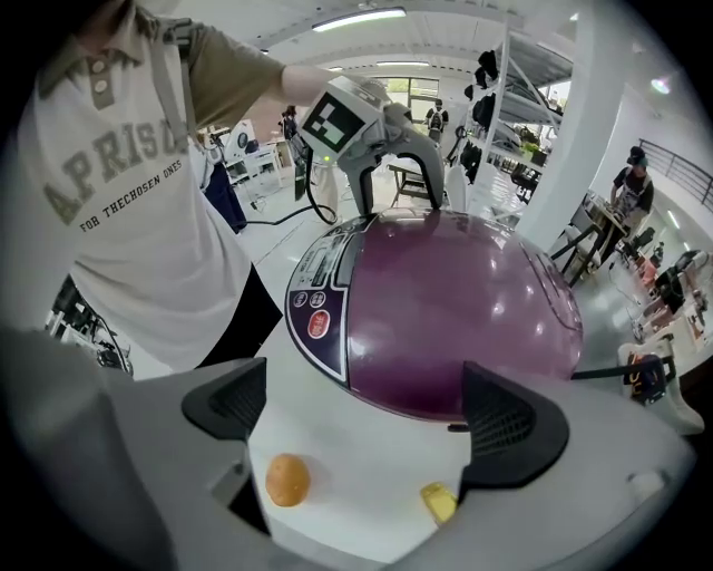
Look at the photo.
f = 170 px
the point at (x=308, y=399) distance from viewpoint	262 mm
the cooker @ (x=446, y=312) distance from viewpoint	115 mm
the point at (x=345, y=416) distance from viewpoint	245 mm
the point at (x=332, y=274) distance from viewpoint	160 mm
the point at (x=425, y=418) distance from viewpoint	90 mm
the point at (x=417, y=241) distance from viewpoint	159 mm
